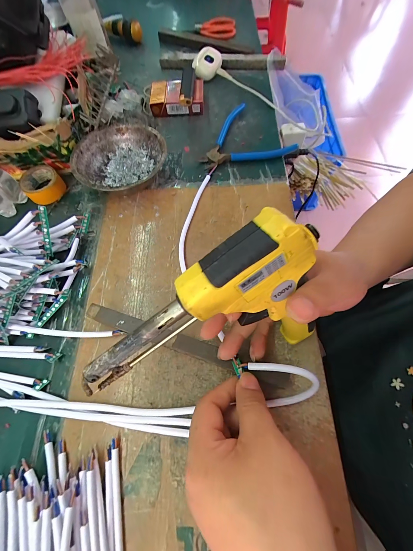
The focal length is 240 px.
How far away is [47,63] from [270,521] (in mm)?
529

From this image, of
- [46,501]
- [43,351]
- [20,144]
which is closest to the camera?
[46,501]

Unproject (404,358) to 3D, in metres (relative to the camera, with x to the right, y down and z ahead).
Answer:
(0.191, 0.080, 0.226)

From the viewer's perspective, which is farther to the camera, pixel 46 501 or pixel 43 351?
pixel 43 351

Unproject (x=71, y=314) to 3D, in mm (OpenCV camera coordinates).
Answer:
(-160, 46, 279)

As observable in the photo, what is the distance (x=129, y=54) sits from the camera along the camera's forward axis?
1.663 feet

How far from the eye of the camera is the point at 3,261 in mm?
270

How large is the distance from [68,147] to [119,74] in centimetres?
26.5

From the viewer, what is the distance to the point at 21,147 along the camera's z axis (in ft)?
1.045

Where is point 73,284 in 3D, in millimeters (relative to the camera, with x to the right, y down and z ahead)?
(-165, 11, 293)

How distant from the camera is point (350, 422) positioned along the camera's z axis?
0.848 ft

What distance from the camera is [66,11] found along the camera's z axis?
1.330 feet

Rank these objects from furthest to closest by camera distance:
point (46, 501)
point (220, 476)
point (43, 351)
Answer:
point (43, 351), point (46, 501), point (220, 476)

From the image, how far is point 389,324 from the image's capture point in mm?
242

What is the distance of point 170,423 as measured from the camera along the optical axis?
223 millimetres

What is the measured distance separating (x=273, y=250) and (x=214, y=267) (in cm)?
3.5

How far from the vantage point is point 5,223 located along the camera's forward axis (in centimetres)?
34.1

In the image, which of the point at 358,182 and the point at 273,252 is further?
the point at 358,182

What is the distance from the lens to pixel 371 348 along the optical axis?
251 millimetres

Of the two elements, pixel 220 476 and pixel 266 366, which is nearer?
pixel 220 476

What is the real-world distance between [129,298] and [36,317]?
10.5 cm

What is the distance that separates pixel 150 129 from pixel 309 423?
0.408m

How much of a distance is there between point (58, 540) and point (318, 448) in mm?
222
